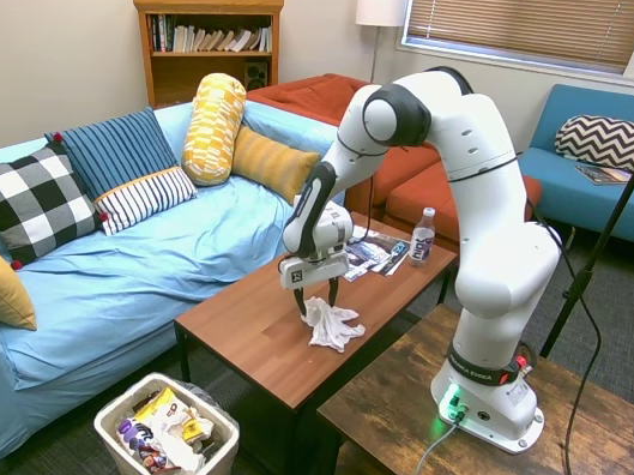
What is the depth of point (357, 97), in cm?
91.0
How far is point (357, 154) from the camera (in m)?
0.95
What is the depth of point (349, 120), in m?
0.93
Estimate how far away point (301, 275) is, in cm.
126.6
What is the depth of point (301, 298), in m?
1.30
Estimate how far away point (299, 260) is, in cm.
125.7
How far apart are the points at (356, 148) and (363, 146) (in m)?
0.01
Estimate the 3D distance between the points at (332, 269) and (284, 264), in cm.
14.1
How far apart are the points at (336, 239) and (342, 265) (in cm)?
19.4
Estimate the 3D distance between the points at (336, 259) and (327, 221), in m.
0.21
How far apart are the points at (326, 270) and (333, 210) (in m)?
0.21
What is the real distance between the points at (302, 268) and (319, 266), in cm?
5.1
